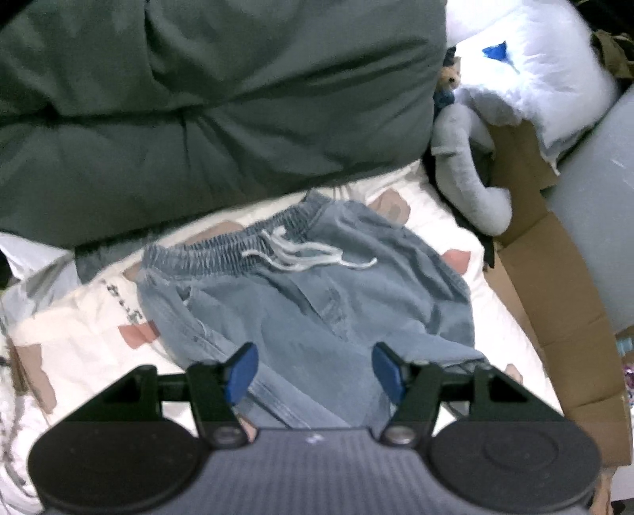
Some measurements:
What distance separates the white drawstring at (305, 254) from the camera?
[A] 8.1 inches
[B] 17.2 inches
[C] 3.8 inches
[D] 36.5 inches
B
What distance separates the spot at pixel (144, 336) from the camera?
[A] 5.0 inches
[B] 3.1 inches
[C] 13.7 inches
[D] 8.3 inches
C
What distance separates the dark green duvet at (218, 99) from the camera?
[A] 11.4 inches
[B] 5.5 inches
A
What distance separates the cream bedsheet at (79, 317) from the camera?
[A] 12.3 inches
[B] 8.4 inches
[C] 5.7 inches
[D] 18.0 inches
A
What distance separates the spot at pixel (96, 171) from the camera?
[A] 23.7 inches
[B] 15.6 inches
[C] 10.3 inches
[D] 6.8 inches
C
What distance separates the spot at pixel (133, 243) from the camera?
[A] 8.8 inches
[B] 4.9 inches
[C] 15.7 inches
C
